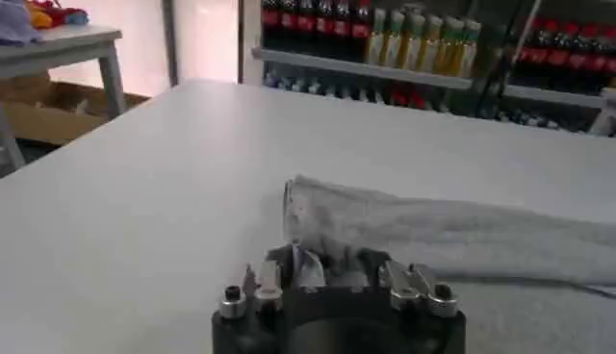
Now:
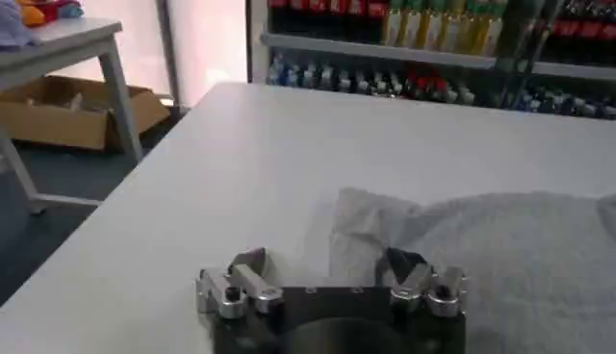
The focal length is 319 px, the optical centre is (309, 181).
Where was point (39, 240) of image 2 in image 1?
hidden
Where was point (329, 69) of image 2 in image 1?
[316, 85]
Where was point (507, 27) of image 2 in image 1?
[481, 52]
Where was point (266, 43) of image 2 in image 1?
[258, 57]
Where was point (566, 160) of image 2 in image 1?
[481, 152]
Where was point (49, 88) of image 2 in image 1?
[59, 94]
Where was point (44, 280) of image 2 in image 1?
out of view
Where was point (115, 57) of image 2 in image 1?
[113, 60]
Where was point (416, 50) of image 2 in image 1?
[397, 69]
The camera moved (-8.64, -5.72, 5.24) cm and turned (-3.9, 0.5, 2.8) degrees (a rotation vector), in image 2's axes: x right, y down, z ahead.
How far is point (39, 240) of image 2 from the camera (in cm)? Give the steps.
Match in image 1: hidden, so can't triangulate
Depth by eye ≈ 115.7 cm
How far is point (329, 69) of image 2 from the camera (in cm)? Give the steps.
Match in image 1: (316, 85)
Lens distortion: small
With the camera's turn undone = (316, 85) rotated by (3.9, -0.5, -2.8) degrees = (308, 61)
Shift in x = 308 − 329 = -21 px
Pixels from centre = 308 − 309 = -1 px
Depth = (focal length × move right − pixels from centre × move ahead) / shift = (319 × (-8.64) − (-1) × 5.24) / (-21) = (-2756.16 − (-5.24)) / (-21) = -2750.92 / (-21) = 131.0 cm
